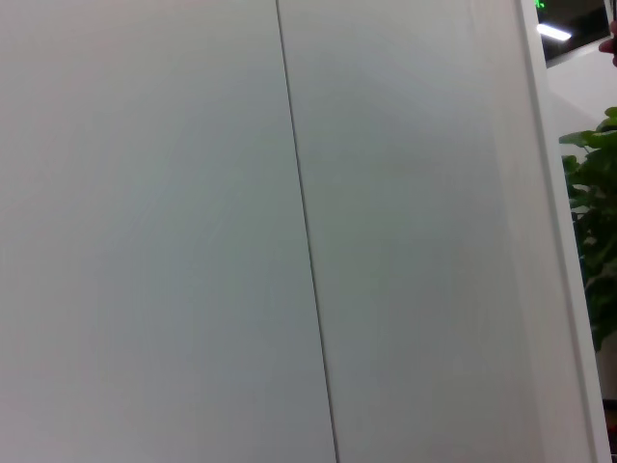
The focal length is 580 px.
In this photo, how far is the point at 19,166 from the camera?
0.49m

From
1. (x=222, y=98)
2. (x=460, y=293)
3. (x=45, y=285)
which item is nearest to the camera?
(x=45, y=285)

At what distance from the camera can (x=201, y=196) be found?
58.7 centimetres

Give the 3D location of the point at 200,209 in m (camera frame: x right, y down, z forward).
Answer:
(-0.115, -0.023, 0.584)

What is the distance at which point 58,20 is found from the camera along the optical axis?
526 millimetres

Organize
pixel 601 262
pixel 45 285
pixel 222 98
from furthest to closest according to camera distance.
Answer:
pixel 601 262 > pixel 222 98 > pixel 45 285

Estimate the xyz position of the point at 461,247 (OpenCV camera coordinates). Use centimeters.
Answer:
(20.6, 2.0, 82.4)

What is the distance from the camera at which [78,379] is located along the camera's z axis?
494 mm

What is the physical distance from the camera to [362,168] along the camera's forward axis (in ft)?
2.39

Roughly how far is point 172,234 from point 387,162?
12.39 inches

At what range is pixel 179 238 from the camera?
0.57 meters

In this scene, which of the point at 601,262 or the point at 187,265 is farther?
the point at 601,262

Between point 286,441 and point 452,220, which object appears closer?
point 286,441

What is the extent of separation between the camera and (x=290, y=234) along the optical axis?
649 mm

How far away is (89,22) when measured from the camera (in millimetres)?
543

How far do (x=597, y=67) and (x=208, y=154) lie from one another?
8.883 ft

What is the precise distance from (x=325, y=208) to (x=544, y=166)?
0.48 metres

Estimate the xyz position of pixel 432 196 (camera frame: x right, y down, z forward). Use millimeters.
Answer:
(161, -50, 800)

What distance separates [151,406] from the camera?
52.8 cm

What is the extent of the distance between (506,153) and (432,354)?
35.4cm

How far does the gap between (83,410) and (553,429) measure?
71.0cm

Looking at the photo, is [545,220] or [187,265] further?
[545,220]

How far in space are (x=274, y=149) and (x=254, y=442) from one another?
12.18 inches
